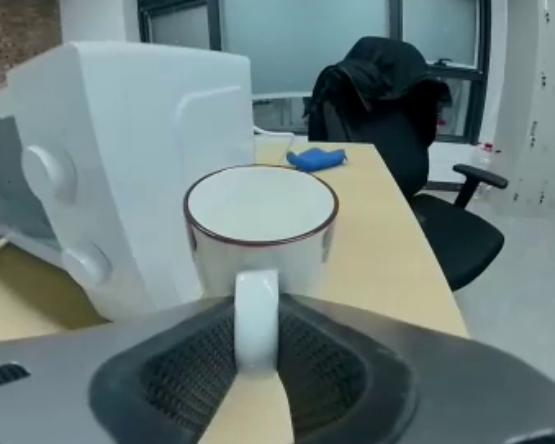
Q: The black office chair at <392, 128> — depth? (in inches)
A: 35.8 inches
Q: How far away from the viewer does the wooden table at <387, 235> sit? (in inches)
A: 14.6 inches
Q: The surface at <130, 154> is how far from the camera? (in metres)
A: 0.142 metres
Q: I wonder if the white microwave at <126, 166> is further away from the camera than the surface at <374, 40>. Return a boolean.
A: false
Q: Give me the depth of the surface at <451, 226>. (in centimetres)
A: 86.8 centimetres
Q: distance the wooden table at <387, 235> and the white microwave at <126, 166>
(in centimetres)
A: 35.6 centimetres
